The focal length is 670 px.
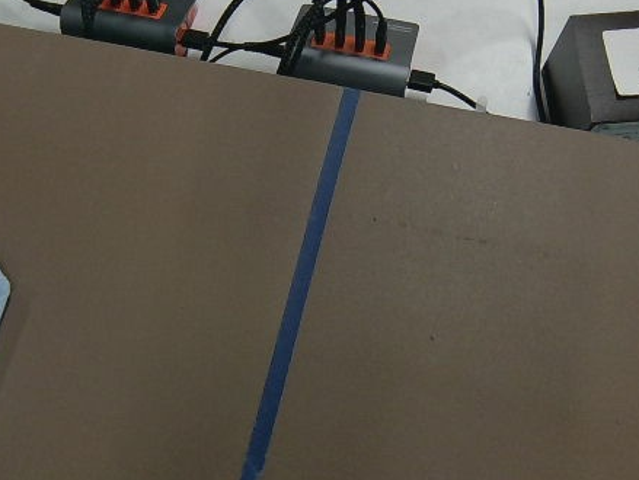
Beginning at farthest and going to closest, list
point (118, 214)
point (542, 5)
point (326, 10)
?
point (542, 5) → point (326, 10) → point (118, 214)

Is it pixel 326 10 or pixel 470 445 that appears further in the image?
pixel 326 10

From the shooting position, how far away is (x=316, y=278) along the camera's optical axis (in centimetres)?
37.2

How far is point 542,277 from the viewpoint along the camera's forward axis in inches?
14.48

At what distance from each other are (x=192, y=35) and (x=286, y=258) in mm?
231

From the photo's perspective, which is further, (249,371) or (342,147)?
(342,147)

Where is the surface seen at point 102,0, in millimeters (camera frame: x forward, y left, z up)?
(504, 163, 180)

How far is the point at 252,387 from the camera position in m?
0.36

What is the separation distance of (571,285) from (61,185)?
0.965 feet

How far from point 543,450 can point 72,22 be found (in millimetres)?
436

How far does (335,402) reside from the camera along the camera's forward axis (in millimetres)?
352

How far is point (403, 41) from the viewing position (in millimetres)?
500

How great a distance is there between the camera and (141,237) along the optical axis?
382 millimetres

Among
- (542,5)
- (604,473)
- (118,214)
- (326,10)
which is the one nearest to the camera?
(604,473)

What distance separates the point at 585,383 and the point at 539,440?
0.127 ft

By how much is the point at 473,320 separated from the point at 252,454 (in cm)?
13.6

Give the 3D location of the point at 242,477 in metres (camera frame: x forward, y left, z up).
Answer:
(0.343, 0.039, -0.121)

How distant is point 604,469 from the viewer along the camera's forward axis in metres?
0.34

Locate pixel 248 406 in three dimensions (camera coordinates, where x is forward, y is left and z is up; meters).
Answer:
(0.353, 0.037, -0.087)

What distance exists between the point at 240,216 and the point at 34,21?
0.974ft

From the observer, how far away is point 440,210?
381 millimetres

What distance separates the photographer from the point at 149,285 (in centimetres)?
37.4

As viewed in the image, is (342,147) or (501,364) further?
(342,147)
